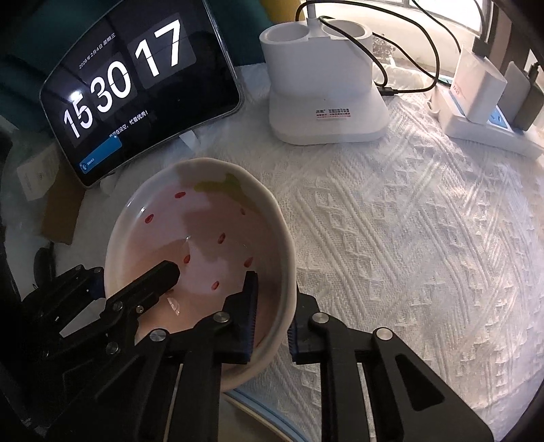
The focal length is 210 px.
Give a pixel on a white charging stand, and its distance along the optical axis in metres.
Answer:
[326, 88], 0.137 metres

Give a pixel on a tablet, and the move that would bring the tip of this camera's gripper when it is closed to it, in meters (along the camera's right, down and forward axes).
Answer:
(136,92), offset (-0.130, -0.163, 0.015)

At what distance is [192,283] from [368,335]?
0.395 ft

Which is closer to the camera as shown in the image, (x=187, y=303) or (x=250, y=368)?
(x=250, y=368)

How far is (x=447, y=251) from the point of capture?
105mm

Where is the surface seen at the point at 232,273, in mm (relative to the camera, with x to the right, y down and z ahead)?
(-25, 34, 136)

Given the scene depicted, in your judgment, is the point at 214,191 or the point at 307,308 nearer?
the point at 307,308

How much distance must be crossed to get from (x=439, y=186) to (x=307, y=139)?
11.1 cm

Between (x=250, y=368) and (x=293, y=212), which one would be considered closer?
(x=250, y=368)

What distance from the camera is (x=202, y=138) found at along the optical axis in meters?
0.185

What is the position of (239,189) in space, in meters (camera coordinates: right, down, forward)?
(-0.015, -0.017, 0.107)

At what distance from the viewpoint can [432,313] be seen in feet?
0.319

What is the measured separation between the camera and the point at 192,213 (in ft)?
0.434

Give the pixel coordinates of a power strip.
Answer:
[483,126]

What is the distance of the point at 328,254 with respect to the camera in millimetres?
129

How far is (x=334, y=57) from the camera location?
112 mm

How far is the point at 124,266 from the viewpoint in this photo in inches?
4.41

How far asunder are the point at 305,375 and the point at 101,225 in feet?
0.872

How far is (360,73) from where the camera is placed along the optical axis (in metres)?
0.123

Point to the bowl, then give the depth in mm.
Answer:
[204, 231], 142 mm

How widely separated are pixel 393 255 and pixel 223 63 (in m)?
0.198
